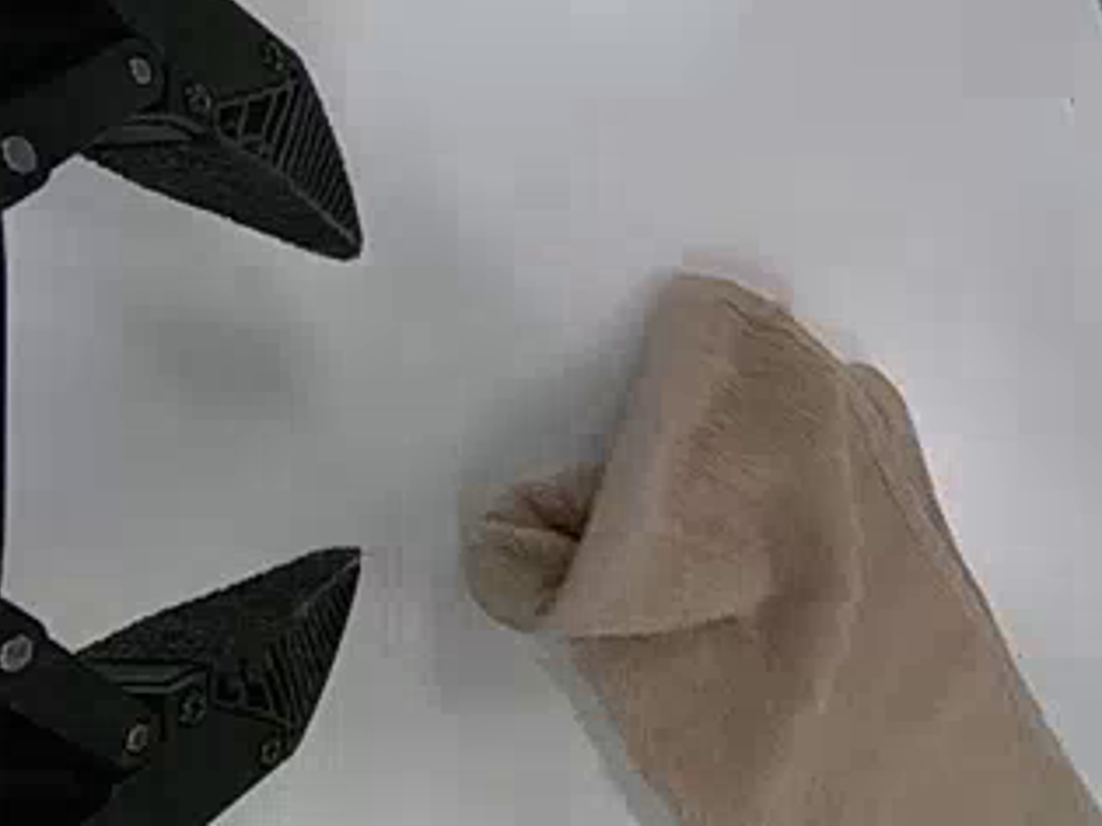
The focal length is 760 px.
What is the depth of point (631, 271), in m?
0.28
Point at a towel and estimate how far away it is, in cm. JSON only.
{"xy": [736, 565], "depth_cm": 28.6}
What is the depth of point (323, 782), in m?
0.25
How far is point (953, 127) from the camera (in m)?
0.34
